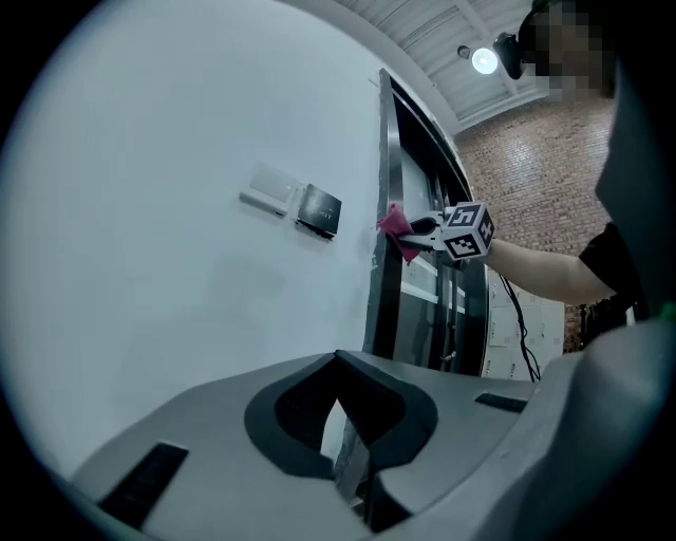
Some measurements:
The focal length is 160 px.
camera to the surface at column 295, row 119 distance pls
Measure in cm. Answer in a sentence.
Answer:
The z-distance from the camera to the surface at column 295, row 119 is 30.8 centimeters.
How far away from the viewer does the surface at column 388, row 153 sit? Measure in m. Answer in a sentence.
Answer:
From the lens, the surface at column 388, row 153 is about 0.453 meters away.
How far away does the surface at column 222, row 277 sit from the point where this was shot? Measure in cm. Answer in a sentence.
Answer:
Looking through the camera, the surface at column 222, row 277 is about 20.2 centimeters away.
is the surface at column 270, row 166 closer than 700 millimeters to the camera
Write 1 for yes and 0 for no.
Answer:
1
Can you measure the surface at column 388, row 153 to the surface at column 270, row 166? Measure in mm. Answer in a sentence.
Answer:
From the surface at column 388, row 153 to the surface at column 270, row 166 it is 396 millimeters.
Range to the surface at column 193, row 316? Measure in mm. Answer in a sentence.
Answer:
The surface at column 193, row 316 has a depth from the camera of 171 millimeters.
